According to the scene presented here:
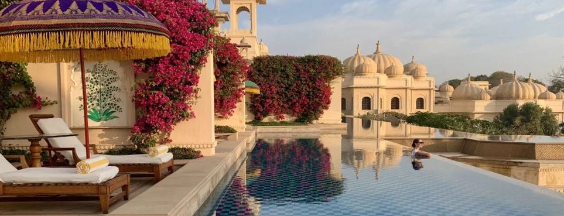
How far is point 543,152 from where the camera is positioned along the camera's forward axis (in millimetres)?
11050

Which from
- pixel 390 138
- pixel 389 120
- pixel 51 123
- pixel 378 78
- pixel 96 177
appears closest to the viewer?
pixel 96 177

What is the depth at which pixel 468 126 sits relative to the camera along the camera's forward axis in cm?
1993

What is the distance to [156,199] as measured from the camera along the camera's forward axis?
3.54m

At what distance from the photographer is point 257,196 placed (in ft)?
16.3

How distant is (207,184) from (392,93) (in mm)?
35630

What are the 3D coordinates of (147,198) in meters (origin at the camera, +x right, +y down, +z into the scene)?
(-1.26, 0.85, 3.56)

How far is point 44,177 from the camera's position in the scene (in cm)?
351

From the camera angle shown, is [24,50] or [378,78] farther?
[378,78]

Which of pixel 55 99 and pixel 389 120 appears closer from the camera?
pixel 55 99

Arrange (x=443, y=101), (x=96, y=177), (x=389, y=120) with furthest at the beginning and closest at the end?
1. (x=443, y=101)
2. (x=389, y=120)
3. (x=96, y=177)

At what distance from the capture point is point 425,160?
800 cm

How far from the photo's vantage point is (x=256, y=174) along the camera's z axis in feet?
21.6

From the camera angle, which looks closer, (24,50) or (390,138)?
(24,50)

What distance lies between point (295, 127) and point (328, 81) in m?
4.69

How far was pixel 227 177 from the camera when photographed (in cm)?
619

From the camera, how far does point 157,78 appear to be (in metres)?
6.23

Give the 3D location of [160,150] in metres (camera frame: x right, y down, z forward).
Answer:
(-1.63, 0.57, 5.06)

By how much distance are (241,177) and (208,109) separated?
1304 millimetres

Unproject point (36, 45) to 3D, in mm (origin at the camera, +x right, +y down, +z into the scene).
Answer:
(-2322, -592, 3564)

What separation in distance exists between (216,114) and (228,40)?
2381 mm

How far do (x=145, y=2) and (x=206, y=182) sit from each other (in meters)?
3.34

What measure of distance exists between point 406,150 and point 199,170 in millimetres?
6492
